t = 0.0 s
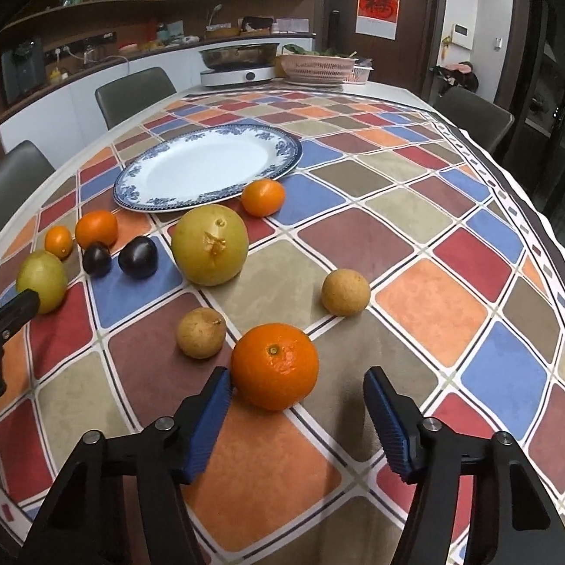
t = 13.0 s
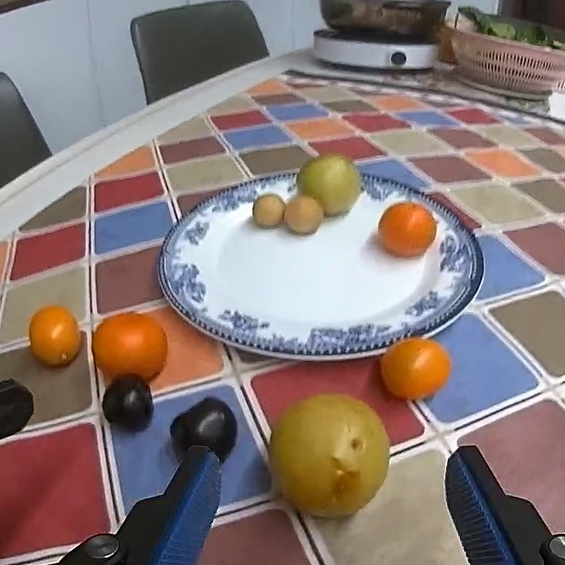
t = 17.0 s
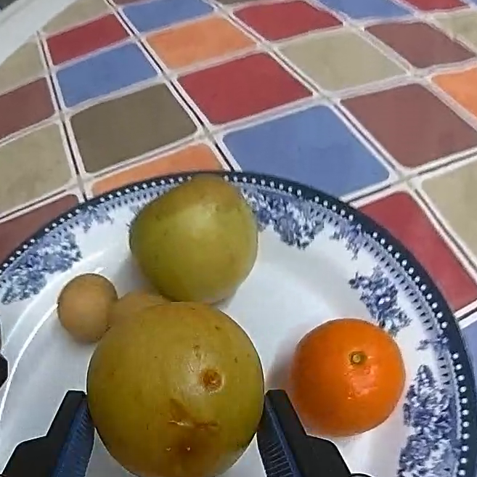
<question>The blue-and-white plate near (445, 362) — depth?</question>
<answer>approximately 14.2 centimeters</answer>
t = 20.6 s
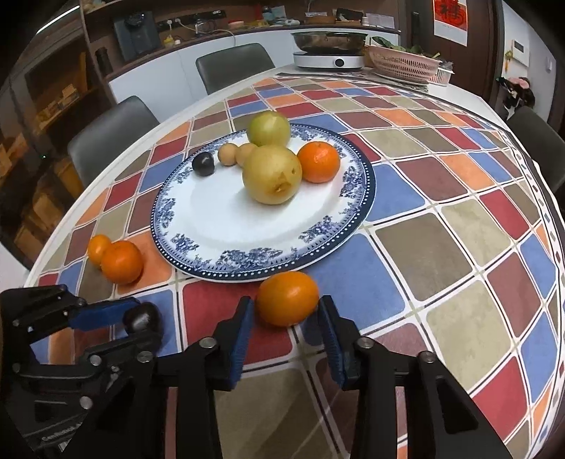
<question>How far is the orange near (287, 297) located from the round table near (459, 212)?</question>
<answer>approximately 18.3 centimeters</answer>
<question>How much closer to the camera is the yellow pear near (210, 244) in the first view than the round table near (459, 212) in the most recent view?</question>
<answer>2.4 centimeters</answer>
